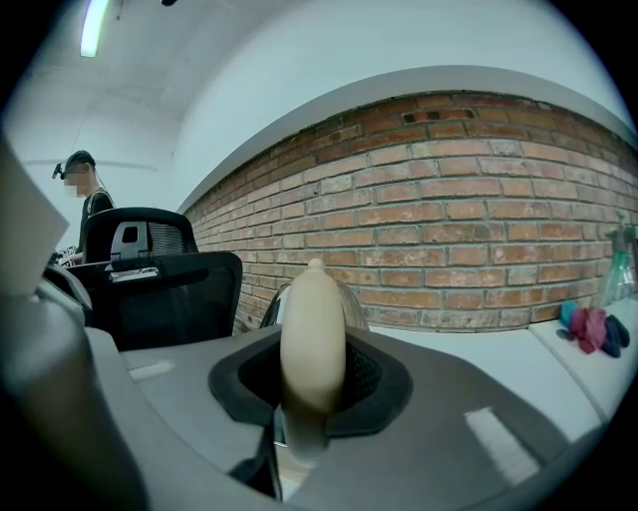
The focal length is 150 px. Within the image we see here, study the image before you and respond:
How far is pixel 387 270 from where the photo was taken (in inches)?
16.22

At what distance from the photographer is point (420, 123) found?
12.63 inches

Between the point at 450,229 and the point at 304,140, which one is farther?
the point at 304,140

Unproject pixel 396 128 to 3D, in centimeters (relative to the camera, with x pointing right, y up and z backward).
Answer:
(24.0, 37.0, -35.9)

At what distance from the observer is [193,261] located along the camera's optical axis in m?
0.277

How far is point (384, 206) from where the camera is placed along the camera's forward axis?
409mm

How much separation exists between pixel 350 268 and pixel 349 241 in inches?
3.47

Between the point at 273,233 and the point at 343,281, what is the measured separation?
35.8 centimetres

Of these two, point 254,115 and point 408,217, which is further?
point 254,115

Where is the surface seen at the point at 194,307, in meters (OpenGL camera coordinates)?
(-0.307, -0.147, -0.305)

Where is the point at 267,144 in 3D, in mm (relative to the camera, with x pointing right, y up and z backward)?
(-207, 436, -540)

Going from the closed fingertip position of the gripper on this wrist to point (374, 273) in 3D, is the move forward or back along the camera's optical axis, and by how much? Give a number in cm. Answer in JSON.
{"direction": "forward", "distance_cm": 32.5}

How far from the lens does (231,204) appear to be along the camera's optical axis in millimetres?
809

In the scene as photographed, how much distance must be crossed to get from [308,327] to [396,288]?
0.406 m

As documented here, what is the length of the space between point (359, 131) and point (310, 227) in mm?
371

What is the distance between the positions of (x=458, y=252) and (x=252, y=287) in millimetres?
847

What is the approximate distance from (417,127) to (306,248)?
0.539 m

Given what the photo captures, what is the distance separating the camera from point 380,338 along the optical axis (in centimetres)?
8.1

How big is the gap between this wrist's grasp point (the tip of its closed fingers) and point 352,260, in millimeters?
377

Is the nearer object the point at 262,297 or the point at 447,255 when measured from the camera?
the point at 447,255

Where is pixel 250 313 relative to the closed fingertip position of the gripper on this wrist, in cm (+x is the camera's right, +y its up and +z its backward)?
(-36.8, -31.0, -66.6)

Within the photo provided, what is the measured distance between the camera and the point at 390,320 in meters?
0.409

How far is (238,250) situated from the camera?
0.788 m

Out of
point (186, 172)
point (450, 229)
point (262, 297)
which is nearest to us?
point (450, 229)

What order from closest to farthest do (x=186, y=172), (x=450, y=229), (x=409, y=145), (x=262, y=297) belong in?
(x=450, y=229)
(x=409, y=145)
(x=262, y=297)
(x=186, y=172)

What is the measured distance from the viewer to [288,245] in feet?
1.948

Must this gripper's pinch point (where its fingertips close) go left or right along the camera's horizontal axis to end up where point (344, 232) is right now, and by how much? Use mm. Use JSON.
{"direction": "right", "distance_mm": 92}
